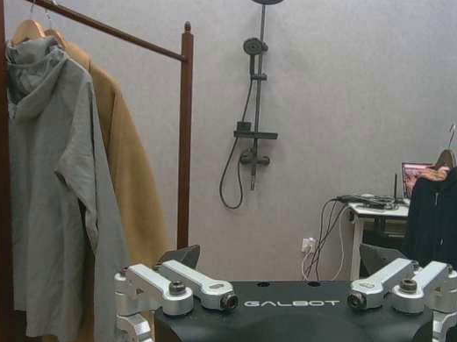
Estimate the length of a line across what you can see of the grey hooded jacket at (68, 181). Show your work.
Physical size: about 65.7 cm
Opposite edges: (64, 50), (73, 340)
Apparent size = sqrt((73 - 64)^2 + (340 - 50)^2) = 290 px
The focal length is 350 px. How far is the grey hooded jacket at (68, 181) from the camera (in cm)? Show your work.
Depth = focal length * physical size / apparent size = 350 * 65.7 / 290 = 79.3 cm
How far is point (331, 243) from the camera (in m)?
2.30
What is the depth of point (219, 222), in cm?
231.8
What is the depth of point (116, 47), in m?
2.23
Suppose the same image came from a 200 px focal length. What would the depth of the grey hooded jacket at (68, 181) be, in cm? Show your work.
Depth = focal length * physical size / apparent size = 200 * 65.7 / 290 = 45.3 cm
